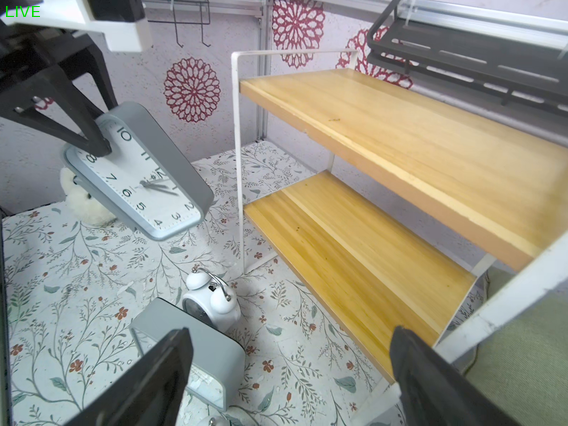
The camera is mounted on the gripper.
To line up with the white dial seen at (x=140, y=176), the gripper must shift left.
